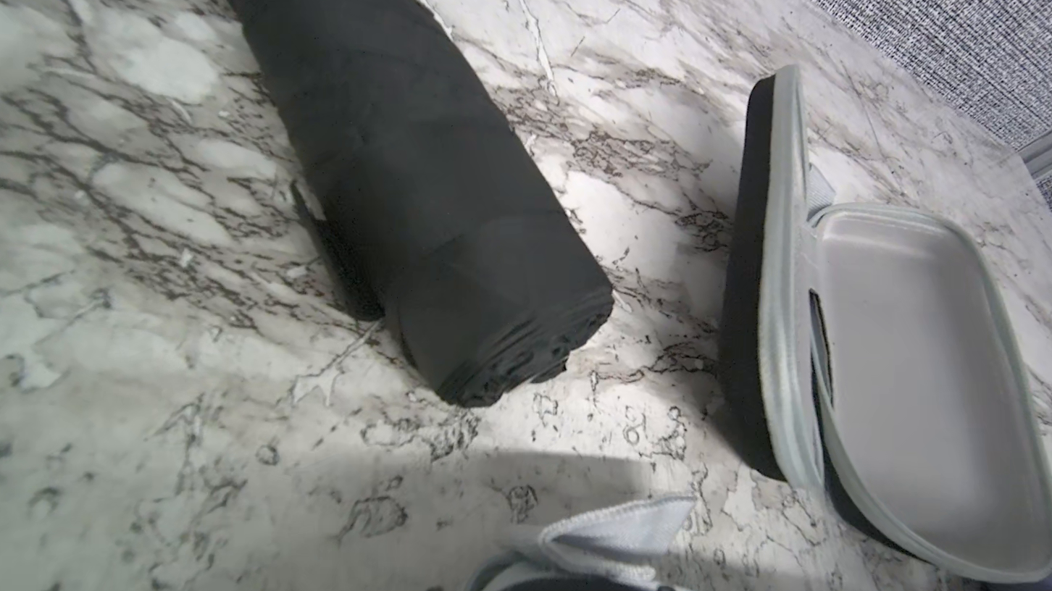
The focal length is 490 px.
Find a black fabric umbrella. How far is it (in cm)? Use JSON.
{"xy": [453, 249], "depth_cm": 10.7}
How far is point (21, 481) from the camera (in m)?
0.085
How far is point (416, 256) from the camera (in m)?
0.107
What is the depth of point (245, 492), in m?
0.099
